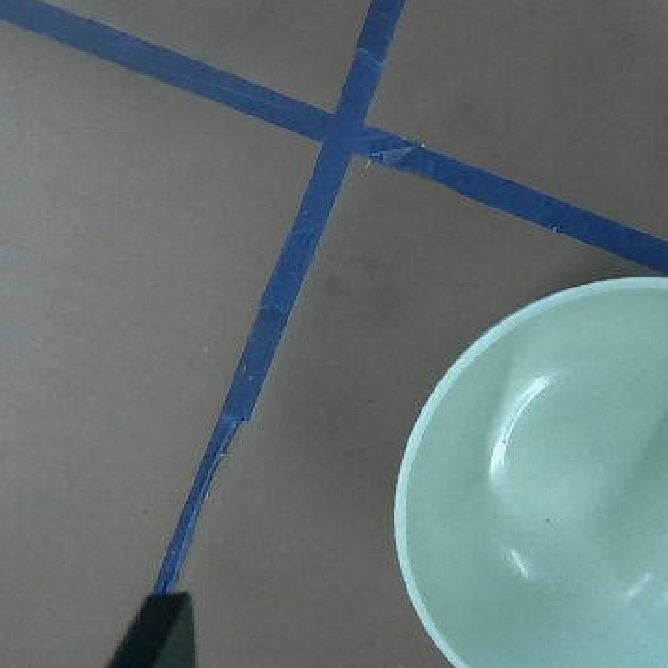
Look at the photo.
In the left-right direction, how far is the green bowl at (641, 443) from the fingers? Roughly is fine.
I'd say 7cm right.
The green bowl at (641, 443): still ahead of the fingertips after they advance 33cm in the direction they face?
No
